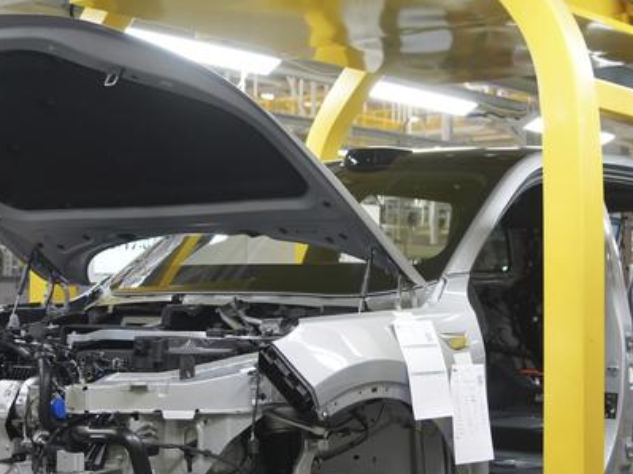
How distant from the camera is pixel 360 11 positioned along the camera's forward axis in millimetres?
5488

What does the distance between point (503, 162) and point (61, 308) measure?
5.55 feet

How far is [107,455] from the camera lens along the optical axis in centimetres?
328

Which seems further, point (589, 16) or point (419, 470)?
point (589, 16)

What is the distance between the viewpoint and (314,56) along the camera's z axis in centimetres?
654

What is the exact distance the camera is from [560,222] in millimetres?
4080

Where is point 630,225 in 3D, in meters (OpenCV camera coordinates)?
(4.08, -0.14, 16.22)

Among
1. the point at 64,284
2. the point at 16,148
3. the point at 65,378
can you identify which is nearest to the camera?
the point at 65,378

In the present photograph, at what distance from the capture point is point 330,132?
7021mm

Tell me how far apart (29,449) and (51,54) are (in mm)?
1091

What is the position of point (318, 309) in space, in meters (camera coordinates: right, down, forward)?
(0.01, 0.24, 4.15)

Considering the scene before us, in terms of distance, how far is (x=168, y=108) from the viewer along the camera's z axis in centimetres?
378

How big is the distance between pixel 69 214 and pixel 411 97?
515 centimetres

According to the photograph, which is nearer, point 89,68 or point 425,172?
point 89,68

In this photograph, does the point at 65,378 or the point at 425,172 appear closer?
the point at 65,378

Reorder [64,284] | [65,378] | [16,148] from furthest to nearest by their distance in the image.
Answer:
1. [64,284]
2. [16,148]
3. [65,378]

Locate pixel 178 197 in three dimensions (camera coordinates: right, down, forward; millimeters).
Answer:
(-470, -136, 4352)

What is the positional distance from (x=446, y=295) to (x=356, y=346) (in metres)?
0.61

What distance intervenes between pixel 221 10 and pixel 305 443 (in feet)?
8.59

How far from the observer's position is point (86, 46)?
11.4 ft

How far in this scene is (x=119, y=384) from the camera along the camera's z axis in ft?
10.8

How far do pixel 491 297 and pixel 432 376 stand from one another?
2082mm

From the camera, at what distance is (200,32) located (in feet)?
20.7
